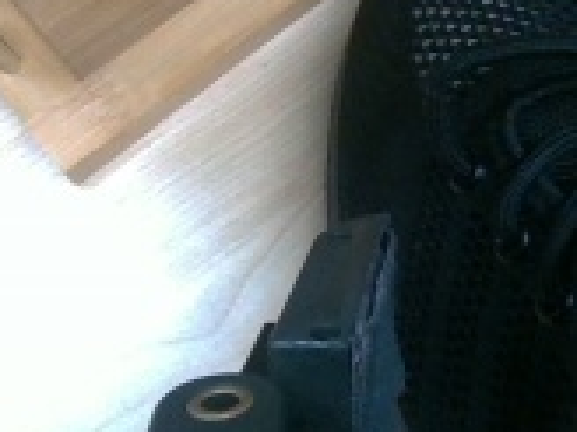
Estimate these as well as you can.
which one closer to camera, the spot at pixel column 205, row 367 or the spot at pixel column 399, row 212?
The spot at pixel column 399, row 212.
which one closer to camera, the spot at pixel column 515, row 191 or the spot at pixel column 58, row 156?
The spot at pixel column 515, row 191.
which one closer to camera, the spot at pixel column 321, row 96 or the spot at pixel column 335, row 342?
The spot at pixel column 335, row 342.
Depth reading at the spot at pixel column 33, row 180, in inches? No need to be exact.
About 10 inches.
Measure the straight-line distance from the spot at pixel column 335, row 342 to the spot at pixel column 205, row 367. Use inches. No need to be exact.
About 6 inches.
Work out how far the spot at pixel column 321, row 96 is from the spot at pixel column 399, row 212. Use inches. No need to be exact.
About 3 inches.
